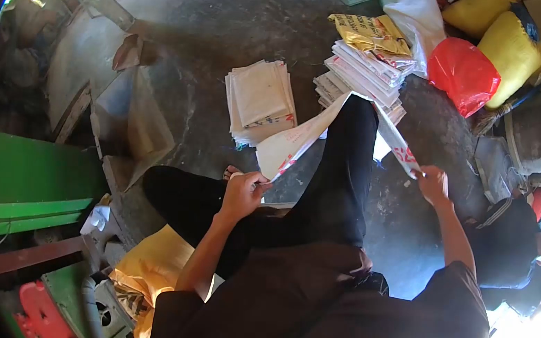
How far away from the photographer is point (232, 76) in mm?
939

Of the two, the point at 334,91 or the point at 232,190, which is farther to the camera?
the point at 334,91

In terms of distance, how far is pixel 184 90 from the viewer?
3.479 feet

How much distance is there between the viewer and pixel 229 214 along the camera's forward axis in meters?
0.45

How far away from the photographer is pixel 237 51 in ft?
3.33

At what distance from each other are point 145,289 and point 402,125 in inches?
51.49

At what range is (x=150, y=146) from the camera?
1.14 meters

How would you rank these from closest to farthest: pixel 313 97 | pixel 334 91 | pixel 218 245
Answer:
1. pixel 218 245
2. pixel 334 91
3. pixel 313 97

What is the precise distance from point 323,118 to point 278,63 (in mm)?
548

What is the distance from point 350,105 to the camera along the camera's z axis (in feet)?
1.52

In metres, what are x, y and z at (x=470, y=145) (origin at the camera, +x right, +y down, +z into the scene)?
(1.259, -0.136, 0.898)

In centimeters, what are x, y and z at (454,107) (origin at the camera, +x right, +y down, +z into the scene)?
(112.4, -37.3, 90.2)

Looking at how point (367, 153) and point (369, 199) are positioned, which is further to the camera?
point (369, 199)

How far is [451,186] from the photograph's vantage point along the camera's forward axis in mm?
887

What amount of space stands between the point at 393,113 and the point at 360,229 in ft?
2.16

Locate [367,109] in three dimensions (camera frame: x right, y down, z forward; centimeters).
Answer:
(23.2, -14.3, 46.4)

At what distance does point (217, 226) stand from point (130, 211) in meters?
0.95

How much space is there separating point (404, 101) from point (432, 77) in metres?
0.28

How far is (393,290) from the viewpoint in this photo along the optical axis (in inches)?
35.82

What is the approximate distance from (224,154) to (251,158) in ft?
0.43

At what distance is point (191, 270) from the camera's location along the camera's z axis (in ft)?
1.30

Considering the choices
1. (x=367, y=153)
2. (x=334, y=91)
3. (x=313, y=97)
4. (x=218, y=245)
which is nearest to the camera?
(x=218, y=245)
